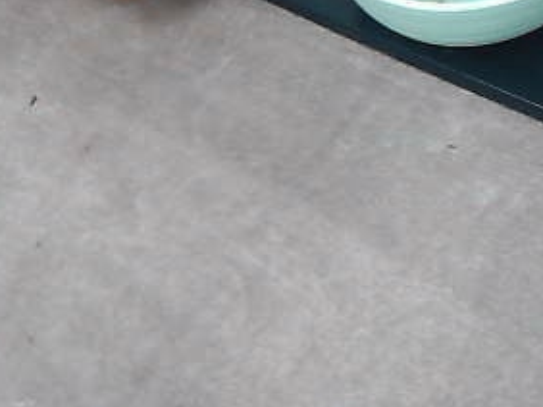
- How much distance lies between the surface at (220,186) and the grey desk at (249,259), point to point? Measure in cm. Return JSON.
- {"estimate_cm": 3.7}
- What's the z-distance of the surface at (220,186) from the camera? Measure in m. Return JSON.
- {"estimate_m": 0.369}
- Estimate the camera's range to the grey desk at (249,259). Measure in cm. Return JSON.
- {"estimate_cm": 35.1}
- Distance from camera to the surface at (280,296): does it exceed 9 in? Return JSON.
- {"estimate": true}
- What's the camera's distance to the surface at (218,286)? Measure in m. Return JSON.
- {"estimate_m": 0.349}
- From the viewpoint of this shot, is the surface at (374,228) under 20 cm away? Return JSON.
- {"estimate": false}
